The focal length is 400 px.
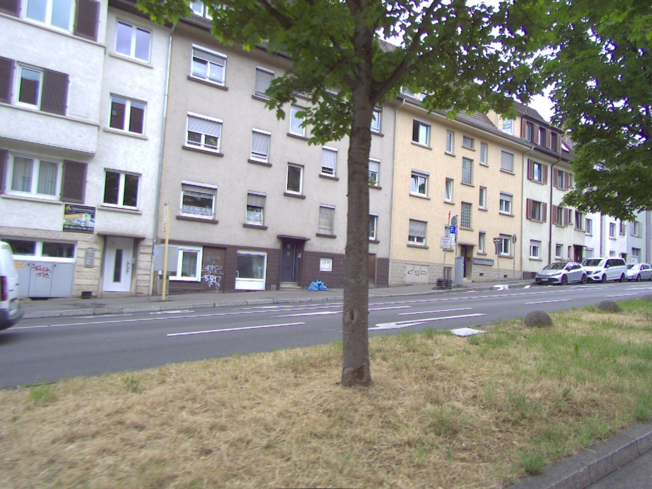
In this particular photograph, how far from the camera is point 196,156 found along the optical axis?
692 inches

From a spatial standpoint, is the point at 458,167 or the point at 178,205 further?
the point at 458,167

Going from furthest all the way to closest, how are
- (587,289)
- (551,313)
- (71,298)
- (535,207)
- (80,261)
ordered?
(535,207) → (587,289) → (80,261) → (551,313) → (71,298)

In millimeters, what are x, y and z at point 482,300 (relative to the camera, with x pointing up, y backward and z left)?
(-1861, -14033, -5456)

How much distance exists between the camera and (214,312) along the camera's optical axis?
10.8 meters

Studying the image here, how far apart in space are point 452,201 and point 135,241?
19.3 m

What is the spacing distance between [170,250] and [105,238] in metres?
3.34

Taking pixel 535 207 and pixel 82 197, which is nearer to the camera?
pixel 82 197

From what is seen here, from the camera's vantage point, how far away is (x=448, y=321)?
7903 millimetres

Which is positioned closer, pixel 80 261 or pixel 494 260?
pixel 80 261

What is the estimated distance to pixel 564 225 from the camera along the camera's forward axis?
112 feet

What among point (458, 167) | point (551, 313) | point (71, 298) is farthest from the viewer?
point (458, 167)

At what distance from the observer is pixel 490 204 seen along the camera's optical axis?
2880cm

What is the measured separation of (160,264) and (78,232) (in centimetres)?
363

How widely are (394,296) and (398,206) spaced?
9036mm

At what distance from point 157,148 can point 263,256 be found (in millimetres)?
6518

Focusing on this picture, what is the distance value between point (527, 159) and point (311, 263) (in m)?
20.8

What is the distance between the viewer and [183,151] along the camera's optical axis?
56.7 feet

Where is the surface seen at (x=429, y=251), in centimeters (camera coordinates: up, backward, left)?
(-44, -2530, -648)

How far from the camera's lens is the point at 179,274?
56.4 feet

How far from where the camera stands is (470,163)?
27.9m

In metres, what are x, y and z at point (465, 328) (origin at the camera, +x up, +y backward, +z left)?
(-1.46, -7.28, -2.52)

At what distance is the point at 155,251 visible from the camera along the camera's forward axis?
1437cm
